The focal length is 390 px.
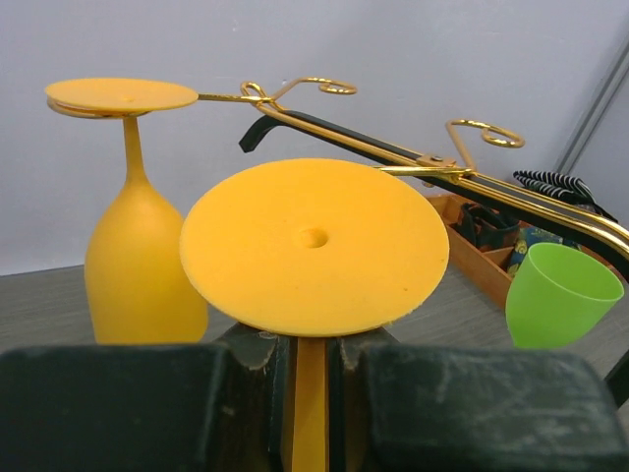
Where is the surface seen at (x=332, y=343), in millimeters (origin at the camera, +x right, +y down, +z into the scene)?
(4, 23, 82)

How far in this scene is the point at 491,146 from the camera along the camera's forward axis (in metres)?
0.746

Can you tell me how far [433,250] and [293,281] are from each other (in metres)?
0.039

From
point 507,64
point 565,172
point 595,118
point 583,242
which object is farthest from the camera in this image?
point 565,172

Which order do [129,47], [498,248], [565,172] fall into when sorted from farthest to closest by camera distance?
[565,172], [498,248], [129,47]

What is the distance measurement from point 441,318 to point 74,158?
49.7 cm

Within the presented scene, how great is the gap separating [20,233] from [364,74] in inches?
19.20

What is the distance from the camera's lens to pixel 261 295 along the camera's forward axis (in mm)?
93

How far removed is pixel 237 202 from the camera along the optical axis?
0.393 ft

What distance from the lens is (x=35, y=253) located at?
47.8 centimetres

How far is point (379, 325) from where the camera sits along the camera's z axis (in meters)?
0.087

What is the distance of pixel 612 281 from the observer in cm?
35.3

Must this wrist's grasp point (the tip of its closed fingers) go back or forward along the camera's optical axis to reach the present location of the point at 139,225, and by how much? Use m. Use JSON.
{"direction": "forward", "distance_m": 0.081}

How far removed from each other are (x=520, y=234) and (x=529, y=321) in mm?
281

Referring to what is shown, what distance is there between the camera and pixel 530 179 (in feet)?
2.551

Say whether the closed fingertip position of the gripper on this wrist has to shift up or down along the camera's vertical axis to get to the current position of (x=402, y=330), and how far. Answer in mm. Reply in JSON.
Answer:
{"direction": "down", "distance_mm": 101}

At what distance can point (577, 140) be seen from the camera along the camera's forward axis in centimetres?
83.8

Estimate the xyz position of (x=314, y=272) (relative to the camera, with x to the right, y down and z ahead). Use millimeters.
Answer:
(0, 9, 98)

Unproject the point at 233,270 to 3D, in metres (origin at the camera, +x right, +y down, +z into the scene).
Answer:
(-0.021, 0.008, 0.098)

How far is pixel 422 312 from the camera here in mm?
523

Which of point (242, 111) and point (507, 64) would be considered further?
point (507, 64)

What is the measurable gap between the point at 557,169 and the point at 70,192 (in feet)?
3.148

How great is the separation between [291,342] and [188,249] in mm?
40

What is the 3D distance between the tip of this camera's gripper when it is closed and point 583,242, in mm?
125

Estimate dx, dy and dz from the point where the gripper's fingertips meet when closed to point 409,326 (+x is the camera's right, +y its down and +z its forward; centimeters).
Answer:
(12.4, 9.8, 34.6)

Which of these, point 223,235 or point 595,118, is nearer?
point 223,235

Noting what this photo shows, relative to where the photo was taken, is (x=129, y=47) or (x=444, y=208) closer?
(x=129, y=47)
